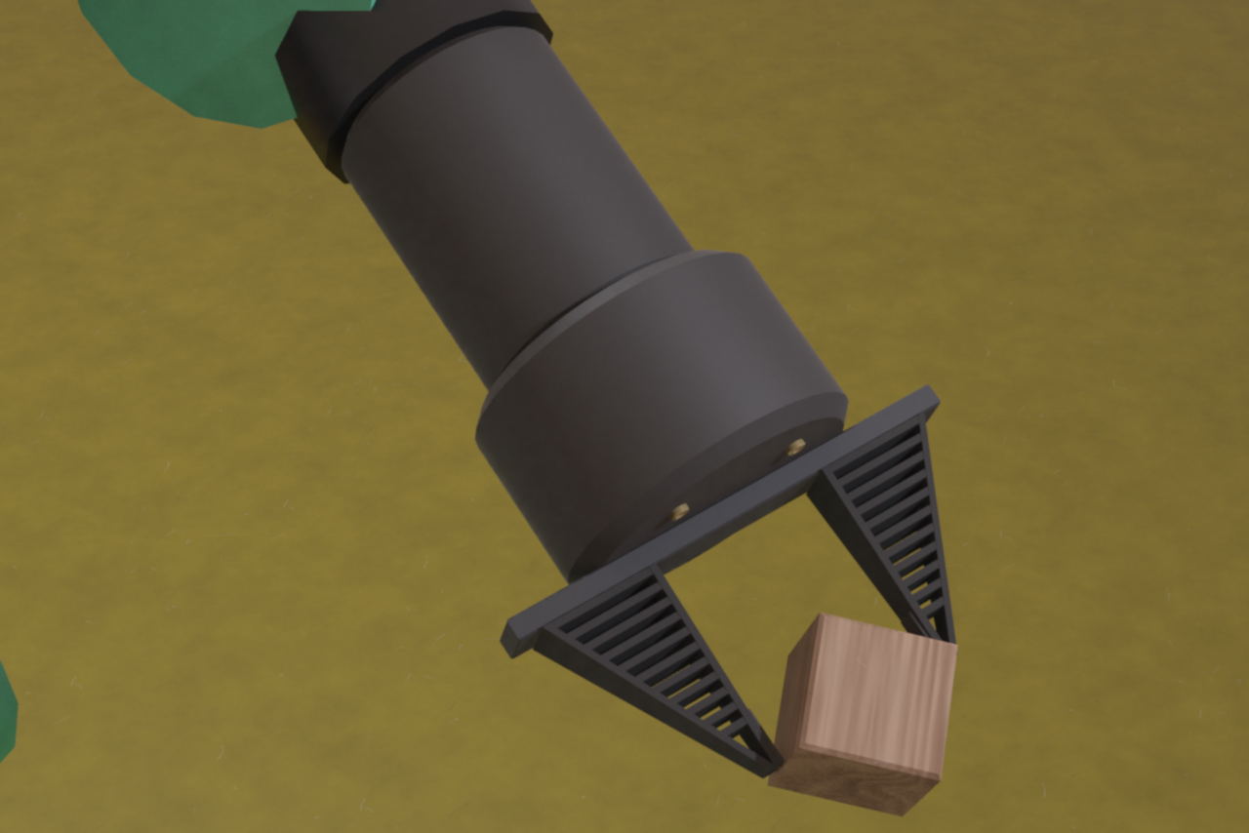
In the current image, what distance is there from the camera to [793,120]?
357.8 cm

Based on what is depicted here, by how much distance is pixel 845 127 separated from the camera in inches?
140.17

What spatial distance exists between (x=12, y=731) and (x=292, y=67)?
27.0cm

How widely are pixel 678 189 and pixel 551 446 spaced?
2859 millimetres

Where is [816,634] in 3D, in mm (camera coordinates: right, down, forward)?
(44, 51, 551)

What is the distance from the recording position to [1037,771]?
237.4 centimetres

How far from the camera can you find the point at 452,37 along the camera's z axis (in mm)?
585

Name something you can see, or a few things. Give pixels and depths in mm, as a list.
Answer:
- cube [864,715]: 543 mm

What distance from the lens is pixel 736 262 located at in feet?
1.872

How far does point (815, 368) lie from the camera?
0.565 meters

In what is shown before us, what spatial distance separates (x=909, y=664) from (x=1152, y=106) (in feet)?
10.525

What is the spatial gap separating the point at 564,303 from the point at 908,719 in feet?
0.412

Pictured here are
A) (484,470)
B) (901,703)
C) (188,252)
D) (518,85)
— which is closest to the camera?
(901,703)

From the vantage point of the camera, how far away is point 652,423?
1.779ft

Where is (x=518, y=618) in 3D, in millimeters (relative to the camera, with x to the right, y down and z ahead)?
(-24, 47, 549)

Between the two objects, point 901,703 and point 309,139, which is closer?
point 901,703

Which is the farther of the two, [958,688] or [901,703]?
[958,688]

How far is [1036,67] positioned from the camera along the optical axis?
3739 millimetres
